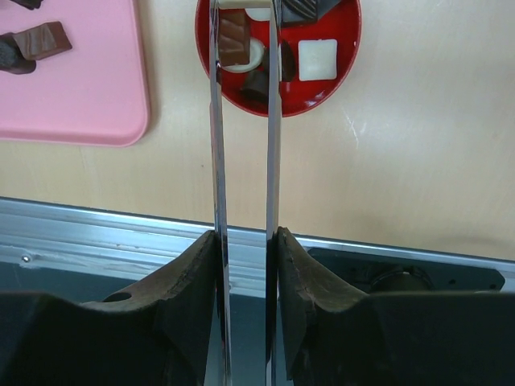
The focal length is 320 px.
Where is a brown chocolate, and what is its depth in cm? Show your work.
Location: (45, 40)
Endpoints: (20, 49), (65, 33)
Apparent span = sqrt((65 - 20)**2 + (49 - 33)**2) = 48 px
Actual span ~ 3.6 cm
Distance from the camera = focal length * actual span / apparent span = 320 * 3.6 / 48 = 24.0 cm
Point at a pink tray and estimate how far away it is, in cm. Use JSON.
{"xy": [83, 96], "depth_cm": 27.2}
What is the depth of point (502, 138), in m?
0.256
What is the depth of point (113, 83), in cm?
26.5
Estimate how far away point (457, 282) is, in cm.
33.3
